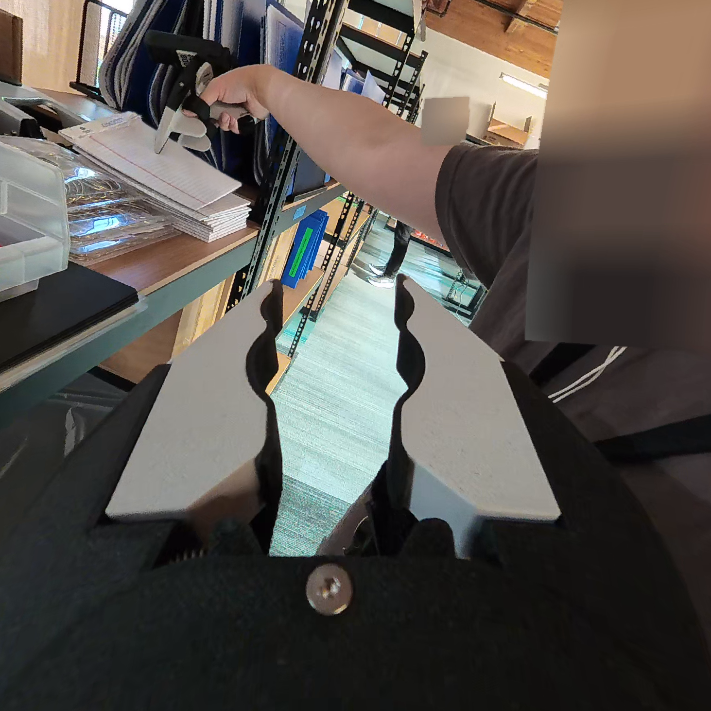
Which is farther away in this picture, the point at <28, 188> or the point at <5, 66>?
That's the point at <5, 66>.
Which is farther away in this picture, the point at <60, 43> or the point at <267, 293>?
That's the point at <60, 43>.
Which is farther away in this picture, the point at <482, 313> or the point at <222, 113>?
That's the point at <222, 113>.
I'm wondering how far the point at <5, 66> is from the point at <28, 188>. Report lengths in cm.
I'd say 56.3 cm.
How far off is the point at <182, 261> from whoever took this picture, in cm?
Looks like 46.3 cm.
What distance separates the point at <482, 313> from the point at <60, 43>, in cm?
111.6 cm or so.
